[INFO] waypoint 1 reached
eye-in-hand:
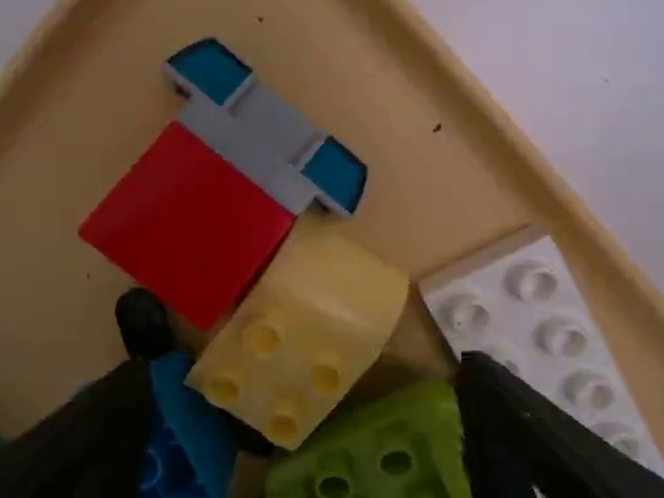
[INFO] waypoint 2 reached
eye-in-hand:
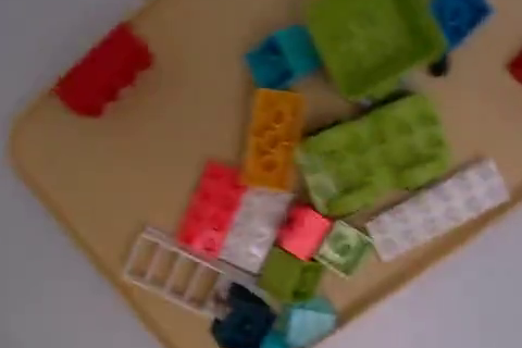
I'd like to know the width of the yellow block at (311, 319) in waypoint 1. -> Probably around 3.2 cm.
